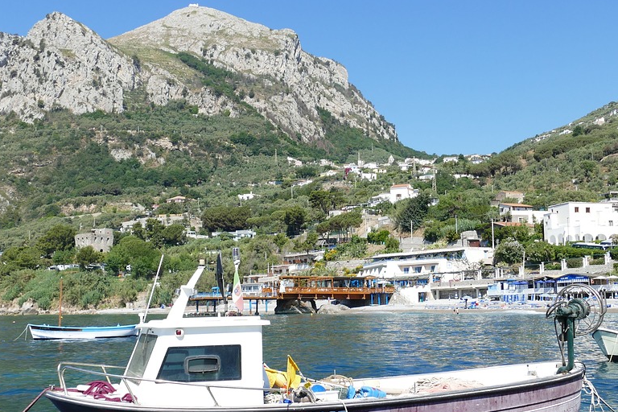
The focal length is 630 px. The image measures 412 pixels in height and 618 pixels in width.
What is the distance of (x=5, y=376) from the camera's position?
24697 millimetres

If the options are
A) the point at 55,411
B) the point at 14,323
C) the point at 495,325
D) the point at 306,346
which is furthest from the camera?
the point at 14,323

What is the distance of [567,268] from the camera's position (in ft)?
248

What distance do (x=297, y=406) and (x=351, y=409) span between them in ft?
3.33

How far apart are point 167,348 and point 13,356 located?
2592 cm

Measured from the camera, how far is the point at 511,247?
7967 centimetres

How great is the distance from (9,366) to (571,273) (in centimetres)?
6055

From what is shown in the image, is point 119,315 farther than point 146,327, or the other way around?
point 119,315

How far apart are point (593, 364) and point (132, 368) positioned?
837 inches

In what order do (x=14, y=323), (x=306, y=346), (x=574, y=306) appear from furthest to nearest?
1. (x=14, y=323)
2. (x=306, y=346)
3. (x=574, y=306)

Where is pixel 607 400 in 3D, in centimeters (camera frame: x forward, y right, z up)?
(1790, 857, -560)

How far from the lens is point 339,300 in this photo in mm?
77292

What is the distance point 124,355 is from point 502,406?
2397 cm

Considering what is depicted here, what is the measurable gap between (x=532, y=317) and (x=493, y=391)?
47.1 meters

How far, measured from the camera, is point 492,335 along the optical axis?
37.8 m

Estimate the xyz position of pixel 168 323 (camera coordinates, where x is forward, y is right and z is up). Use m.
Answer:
(10.68, -2.41, -2.02)

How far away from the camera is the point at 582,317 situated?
47.4 feet

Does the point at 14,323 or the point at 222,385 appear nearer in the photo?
the point at 222,385

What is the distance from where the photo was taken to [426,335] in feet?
131

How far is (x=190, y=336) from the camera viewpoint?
10.7m

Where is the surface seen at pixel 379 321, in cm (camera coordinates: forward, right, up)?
(5523, 620, -1026)

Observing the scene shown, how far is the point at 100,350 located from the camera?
3484 cm

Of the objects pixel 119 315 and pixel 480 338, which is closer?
pixel 480 338
